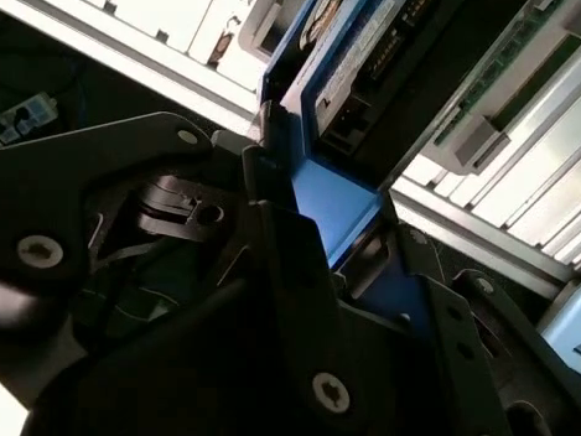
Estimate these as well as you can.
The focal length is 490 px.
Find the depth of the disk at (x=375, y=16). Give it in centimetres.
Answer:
around 12.5cm
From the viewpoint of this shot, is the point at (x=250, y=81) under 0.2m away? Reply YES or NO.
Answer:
NO
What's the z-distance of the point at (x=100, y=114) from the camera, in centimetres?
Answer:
around 125.9cm
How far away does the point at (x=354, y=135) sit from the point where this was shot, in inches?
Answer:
around 5.0in
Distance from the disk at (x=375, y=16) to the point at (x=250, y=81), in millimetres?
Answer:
around 243mm
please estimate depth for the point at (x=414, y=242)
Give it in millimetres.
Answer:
around 124mm
